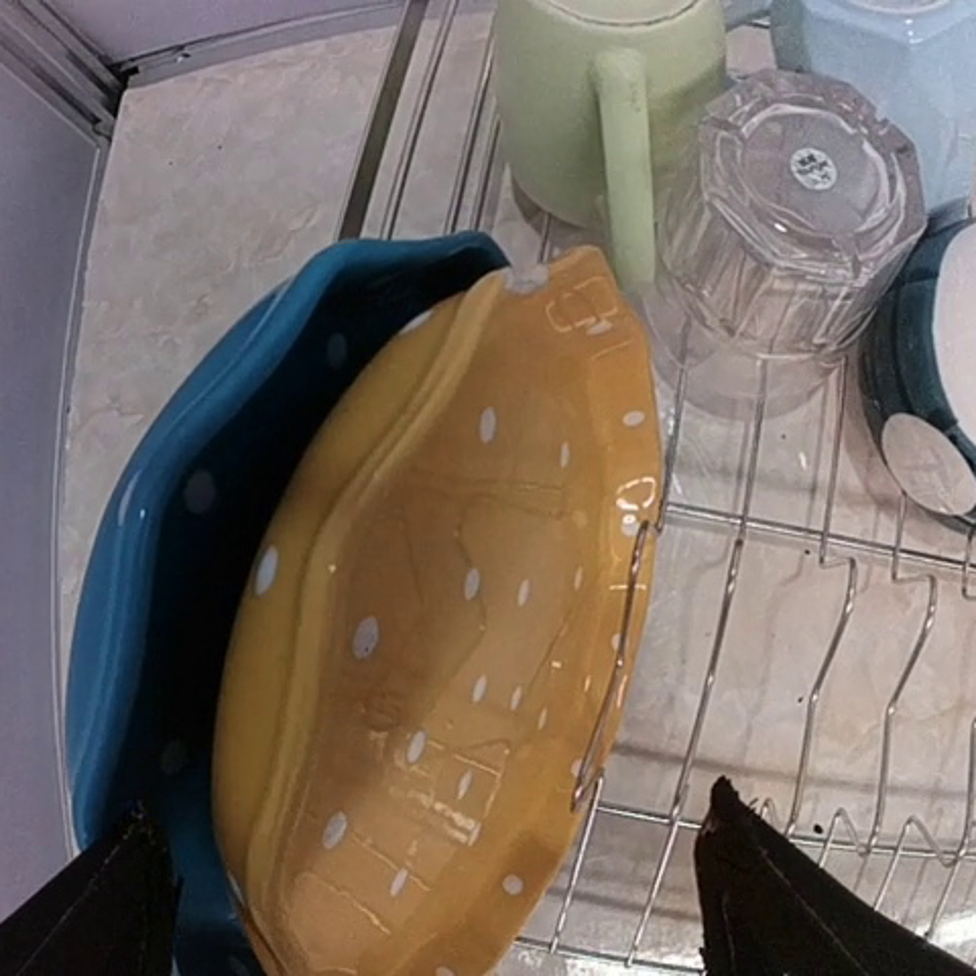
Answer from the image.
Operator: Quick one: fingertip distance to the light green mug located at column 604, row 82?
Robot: 18.0 cm.
